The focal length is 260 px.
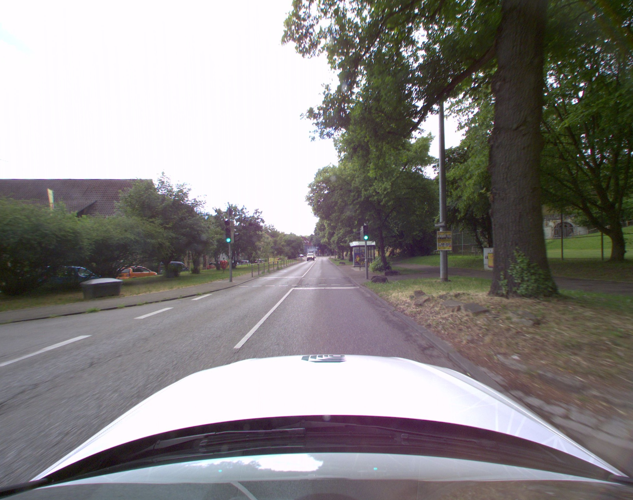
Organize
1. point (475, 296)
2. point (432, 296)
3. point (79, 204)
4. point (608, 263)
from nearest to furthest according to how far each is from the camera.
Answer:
point (475, 296)
point (432, 296)
point (608, 263)
point (79, 204)

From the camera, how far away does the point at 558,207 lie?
617 inches

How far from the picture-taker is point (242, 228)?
2952cm

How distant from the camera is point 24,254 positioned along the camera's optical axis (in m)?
9.06

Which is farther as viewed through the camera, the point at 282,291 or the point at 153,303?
the point at 282,291

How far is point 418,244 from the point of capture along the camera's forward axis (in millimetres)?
38471

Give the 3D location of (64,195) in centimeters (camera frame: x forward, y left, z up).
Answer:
(3056, 2855, 614)

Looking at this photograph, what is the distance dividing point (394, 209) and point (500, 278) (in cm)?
1670

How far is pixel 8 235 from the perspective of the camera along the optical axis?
28.9 feet

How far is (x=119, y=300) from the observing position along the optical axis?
987 centimetres

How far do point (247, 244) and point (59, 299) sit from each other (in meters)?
19.5

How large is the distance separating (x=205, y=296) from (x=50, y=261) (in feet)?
20.7

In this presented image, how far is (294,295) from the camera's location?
10485 millimetres

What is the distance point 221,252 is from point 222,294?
51.2 feet

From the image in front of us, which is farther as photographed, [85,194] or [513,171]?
[85,194]

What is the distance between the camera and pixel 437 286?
32.5 feet

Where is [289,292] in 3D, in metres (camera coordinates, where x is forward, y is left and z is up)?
(11.48, 1.14, -1.83)

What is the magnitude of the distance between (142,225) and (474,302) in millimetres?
16204

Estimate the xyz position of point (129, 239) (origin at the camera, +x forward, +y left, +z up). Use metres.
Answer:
(13.47, 9.40, 0.50)

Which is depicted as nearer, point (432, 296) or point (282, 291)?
point (432, 296)

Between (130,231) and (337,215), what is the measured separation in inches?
473

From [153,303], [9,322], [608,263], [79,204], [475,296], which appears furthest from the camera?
[79,204]

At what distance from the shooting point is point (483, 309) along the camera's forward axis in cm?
470
